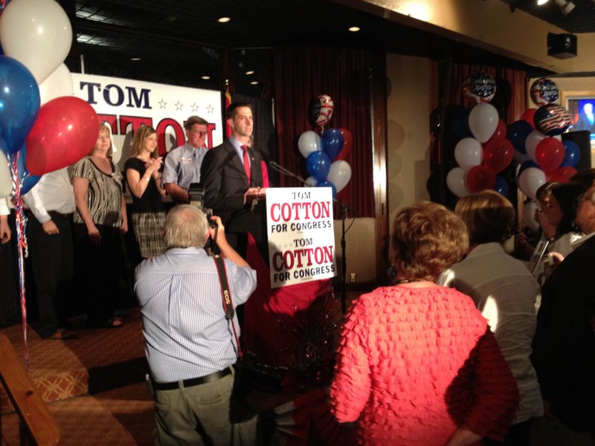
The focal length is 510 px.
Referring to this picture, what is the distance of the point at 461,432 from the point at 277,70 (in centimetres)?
480

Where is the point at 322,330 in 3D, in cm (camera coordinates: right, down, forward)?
(14, 60, 288)

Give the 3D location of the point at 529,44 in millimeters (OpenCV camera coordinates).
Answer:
(2562, -1972, 5656)

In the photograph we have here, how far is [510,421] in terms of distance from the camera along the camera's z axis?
3.94ft

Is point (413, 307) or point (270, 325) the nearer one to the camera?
point (413, 307)

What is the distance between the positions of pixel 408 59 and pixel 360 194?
159 centimetres

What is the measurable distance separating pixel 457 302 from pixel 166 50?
481 cm

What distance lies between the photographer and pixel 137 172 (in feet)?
12.7

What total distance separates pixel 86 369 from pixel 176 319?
145 centimetres

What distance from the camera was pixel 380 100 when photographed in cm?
573

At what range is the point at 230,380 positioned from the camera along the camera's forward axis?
1.90 metres

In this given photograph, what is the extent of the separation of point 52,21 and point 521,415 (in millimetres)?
2221

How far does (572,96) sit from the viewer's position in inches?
258

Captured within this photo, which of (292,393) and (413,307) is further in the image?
(292,393)

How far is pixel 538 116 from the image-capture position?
5.27m

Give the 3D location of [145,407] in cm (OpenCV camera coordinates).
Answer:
(-83, 101, 281)

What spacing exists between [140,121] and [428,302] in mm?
4132

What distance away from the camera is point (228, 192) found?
300 cm

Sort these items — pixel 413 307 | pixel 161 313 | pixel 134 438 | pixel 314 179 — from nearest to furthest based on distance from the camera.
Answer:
pixel 413 307 < pixel 161 313 < pixel 134 438 < pixel 314 179

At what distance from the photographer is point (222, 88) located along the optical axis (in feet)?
17.3

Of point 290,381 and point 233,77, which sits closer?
point 290,381

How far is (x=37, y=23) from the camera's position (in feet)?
6.56

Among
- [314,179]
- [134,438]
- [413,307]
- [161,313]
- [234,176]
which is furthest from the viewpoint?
[314,179]
